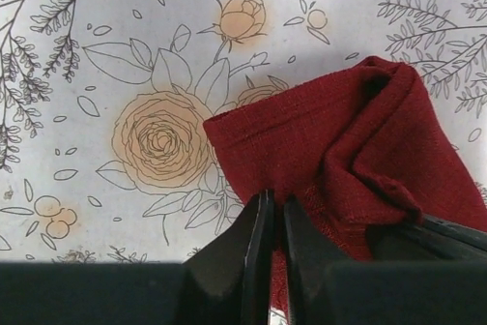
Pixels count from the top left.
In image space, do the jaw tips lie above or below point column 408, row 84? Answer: Below.
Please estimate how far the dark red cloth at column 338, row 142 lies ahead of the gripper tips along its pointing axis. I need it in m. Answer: About 0.013 m.
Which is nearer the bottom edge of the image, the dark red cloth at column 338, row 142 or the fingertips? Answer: The fingertips.
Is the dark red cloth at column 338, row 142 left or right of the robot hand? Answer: Right.
